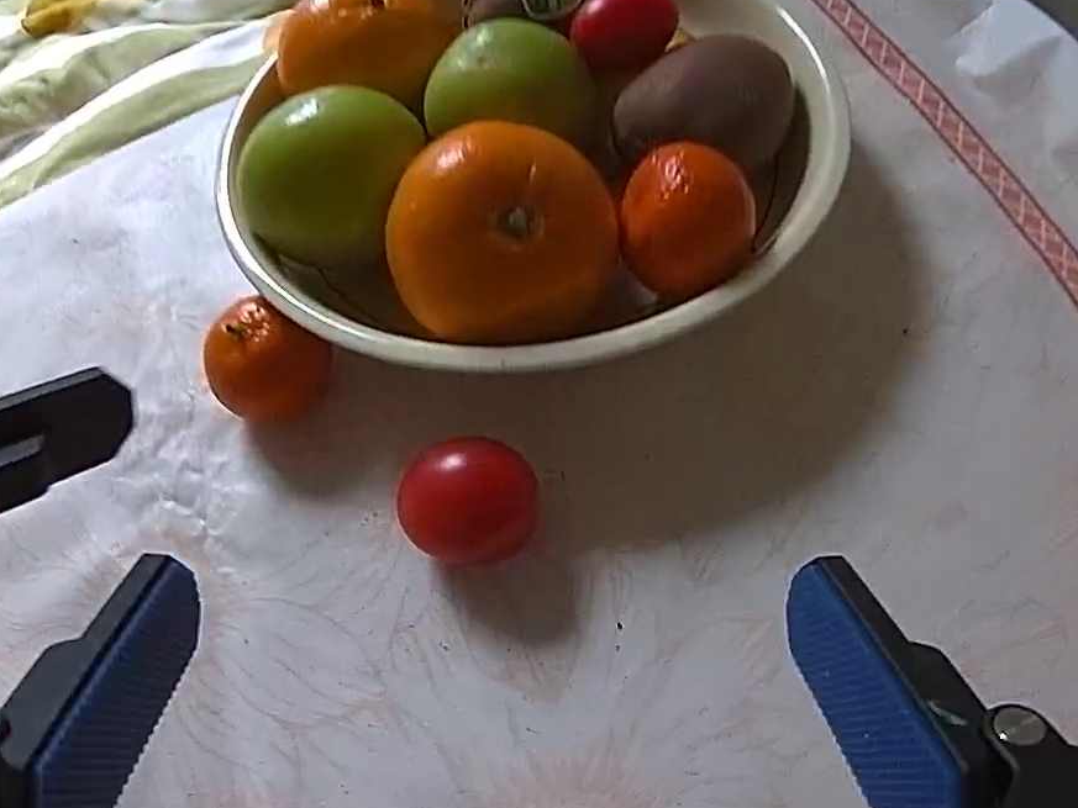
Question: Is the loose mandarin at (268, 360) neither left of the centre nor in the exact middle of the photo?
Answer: No.

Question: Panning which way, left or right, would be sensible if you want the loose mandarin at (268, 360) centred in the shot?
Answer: Left.

